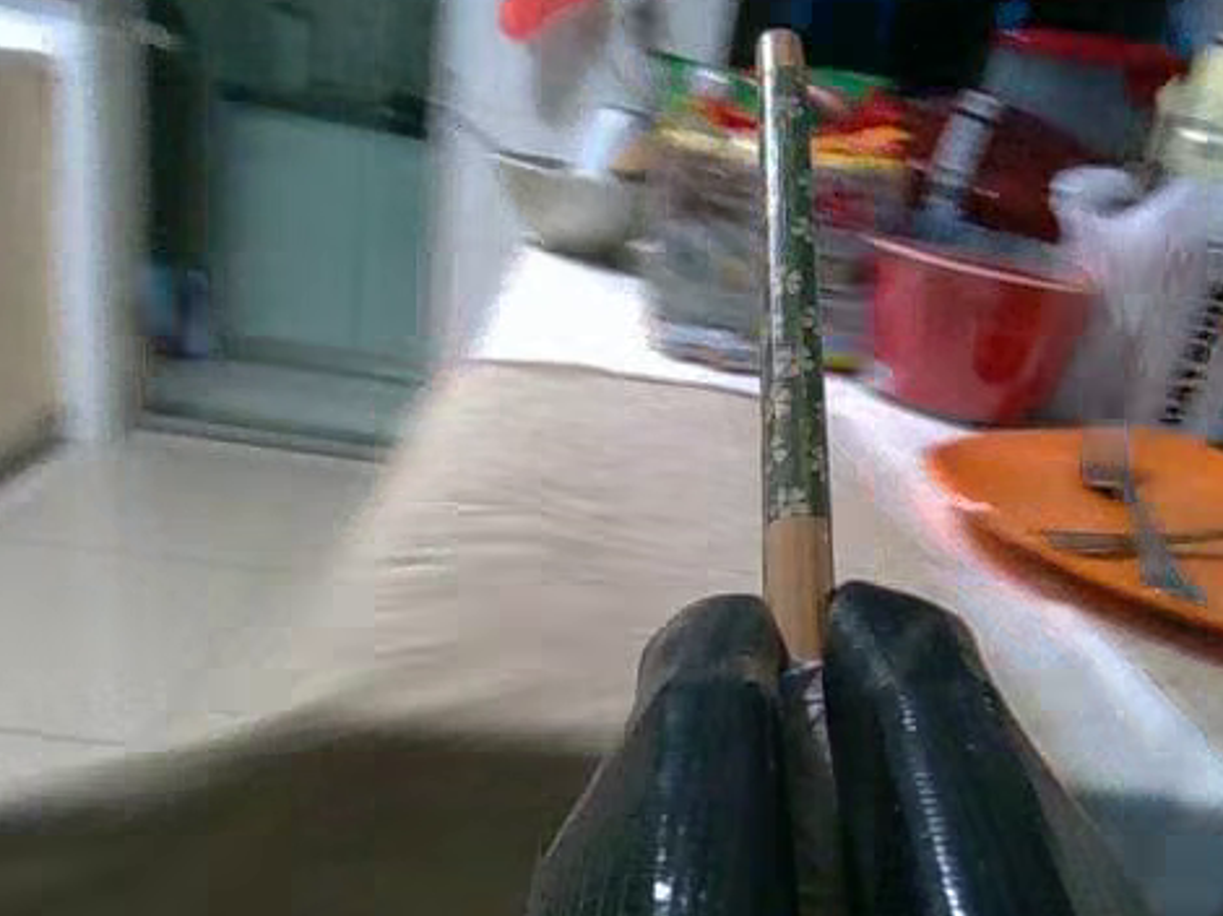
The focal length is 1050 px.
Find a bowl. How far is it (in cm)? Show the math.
Position in the image: (971, 334)
Endpoints: (874, 322), (1069, 350)
Span in pixels = √((1069 − 874)² + (350 − 322)²) = 197 px
Actual span ≈ 10.7 cm
Distance from the camera = focal length × actual span ÷ span in pixels = 1050 × 10.7 ÷ 197 = 57.0 cm
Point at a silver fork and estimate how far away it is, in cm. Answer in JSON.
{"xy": [1104, 451], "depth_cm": 49.9}
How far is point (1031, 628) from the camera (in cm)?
32.4
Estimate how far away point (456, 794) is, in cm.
21.7
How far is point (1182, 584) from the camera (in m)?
0.358
